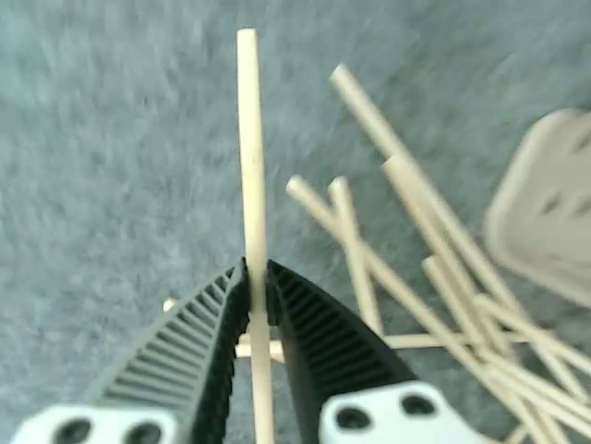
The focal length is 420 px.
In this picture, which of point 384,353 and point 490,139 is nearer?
point 384,353

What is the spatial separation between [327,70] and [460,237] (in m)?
0.092

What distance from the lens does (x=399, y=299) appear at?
0.184 meters

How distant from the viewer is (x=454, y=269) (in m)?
0.184

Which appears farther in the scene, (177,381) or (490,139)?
(490,139)

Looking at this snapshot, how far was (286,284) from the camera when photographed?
0.393ft

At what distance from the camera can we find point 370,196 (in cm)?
18.0

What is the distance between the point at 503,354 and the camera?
0.190 meters

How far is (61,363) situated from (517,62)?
0.233m

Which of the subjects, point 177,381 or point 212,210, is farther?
point 212,210

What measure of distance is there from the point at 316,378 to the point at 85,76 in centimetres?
15.1

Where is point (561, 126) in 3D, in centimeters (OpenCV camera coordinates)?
(11.4, -4.2, 17.9)

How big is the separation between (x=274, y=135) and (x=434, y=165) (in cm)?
7.0

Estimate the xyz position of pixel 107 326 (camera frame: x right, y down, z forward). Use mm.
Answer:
(-79, 43, 177)

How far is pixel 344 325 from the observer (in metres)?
0.102

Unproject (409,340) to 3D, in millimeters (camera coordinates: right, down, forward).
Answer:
(51, 51, 185)

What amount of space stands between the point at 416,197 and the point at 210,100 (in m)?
0.096

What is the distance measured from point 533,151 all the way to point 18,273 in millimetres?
225

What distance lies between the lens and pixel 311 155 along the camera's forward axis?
177 millimetres

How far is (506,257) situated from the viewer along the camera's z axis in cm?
18.3

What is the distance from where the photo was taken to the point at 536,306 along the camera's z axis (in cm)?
18.8
